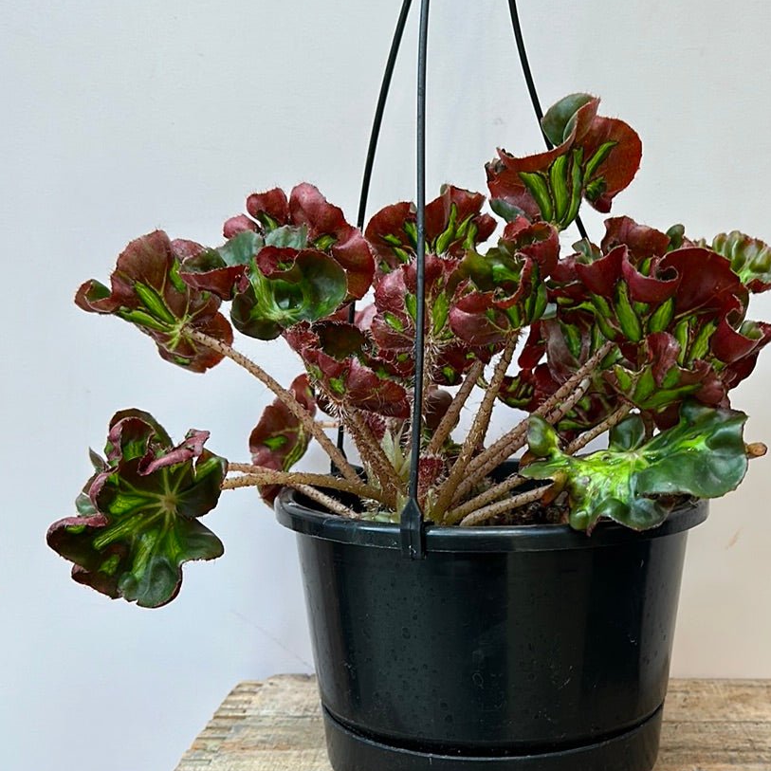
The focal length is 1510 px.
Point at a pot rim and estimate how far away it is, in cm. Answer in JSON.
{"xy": [477, 534], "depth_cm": 65.2}
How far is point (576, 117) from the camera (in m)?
0.657
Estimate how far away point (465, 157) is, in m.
0.891
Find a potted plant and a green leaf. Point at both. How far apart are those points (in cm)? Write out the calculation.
Potted plant: at (500, 535), depth ≈ 65.4 cm
Green leaf: at (644, 468), depth ≈ 64.1 cm
Offset in the image plane ≈ 6.8 cm
Depth offset = 65.4 - 64.1 = 1.3 cm
Total distance = √(offset in the image plane² + depth offset²) = √(6.8² + 1.3²) = 6.9 cm
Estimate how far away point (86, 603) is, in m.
0.933
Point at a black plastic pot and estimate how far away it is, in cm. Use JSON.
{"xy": [489, 660], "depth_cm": 67.1}
